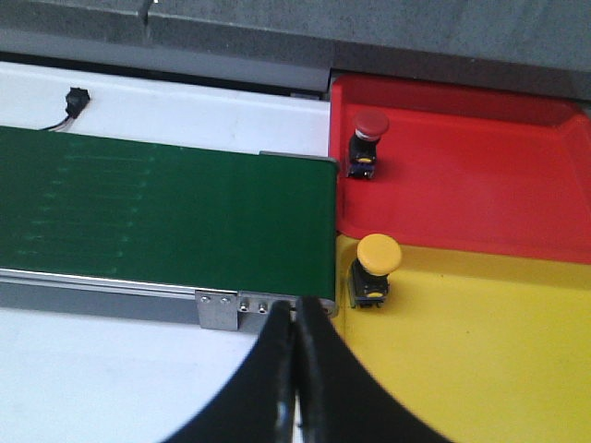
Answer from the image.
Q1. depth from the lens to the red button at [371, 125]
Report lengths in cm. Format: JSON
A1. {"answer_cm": 46.9}

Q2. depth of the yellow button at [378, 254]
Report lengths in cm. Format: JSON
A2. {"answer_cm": 37.6}

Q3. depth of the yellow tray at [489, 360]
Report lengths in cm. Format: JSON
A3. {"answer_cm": 40.6}

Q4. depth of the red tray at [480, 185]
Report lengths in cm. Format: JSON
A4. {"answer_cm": 53.2}

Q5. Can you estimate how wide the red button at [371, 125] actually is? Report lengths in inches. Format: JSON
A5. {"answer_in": 1.4}

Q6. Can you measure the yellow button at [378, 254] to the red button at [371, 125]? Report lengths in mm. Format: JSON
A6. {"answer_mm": 156}

